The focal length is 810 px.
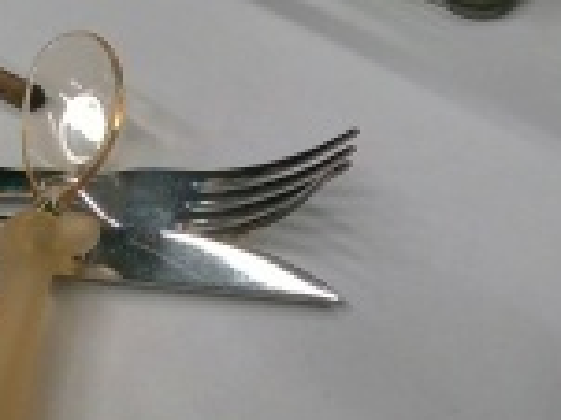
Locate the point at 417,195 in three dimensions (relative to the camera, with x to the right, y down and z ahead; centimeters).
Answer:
(3.1, -0.3, 18.6)

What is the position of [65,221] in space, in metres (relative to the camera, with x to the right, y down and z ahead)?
(-0.047, 0.003, 0.175)

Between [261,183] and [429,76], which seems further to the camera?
[429,76]

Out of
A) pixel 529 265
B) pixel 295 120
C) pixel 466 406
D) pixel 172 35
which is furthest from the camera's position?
pixel 172 35

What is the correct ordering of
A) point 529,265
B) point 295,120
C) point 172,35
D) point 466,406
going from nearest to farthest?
1. point 466,406
2. point 529,265
3. point 295,120
4. point 172,35

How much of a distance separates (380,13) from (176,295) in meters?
0.11

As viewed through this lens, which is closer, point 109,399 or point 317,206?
point 109,399

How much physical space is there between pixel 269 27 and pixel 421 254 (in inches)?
3.66

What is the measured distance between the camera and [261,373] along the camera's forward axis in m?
0.16

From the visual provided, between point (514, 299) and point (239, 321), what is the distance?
5.6 cm

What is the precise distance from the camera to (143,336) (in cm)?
16.6

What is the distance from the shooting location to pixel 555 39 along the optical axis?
0.720 ft

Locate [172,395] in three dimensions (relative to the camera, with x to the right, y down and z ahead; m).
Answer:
(-0.021, 0.036, 0.155)

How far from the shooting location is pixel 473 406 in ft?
0.49

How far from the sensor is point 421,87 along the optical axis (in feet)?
0.69

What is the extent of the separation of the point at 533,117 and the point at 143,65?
0.10 meters

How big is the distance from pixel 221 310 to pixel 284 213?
2.6 centimetres

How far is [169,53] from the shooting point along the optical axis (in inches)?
9.14

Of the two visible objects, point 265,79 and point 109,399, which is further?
point 265,79

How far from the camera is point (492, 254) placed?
0.567ft

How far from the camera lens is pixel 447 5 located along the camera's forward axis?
0.23 m

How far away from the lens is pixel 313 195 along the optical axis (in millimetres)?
189

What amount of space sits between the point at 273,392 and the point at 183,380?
18 mm
